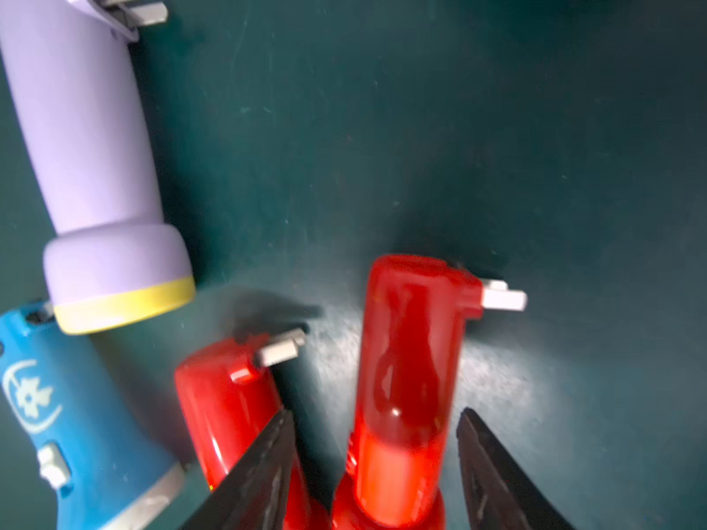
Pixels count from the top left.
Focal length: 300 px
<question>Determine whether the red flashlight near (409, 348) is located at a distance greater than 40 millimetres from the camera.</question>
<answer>Yes</answer>
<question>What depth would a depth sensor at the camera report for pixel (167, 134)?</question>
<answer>141 millimetres</answer>
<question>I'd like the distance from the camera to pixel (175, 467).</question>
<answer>170 millimetres</answer>
